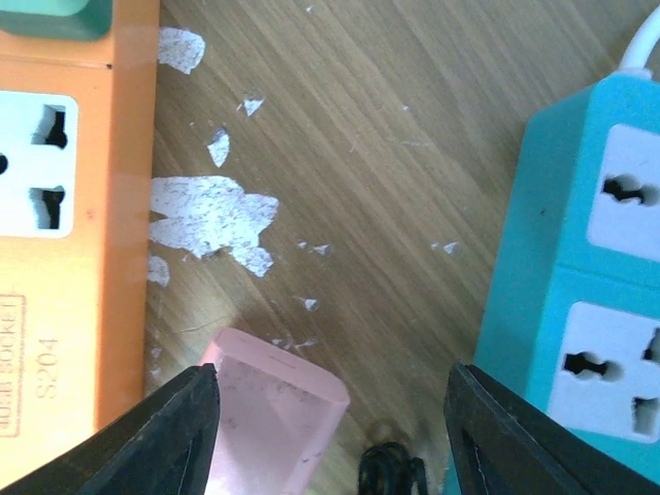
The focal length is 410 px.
To push the green block at pixel 63,20 toward the gripper, which side of it should your hand go on, left or right, as seen from the camera?
left
Which sideways nudge to the teal power strip at pixel 569,339 is the risky one with the green block at pixel 63,20 nearby, left or right from the camera's view?
left
Because of the teal power strip at pixel 569,339, which side of the frame is the risky lane, right or left?
right
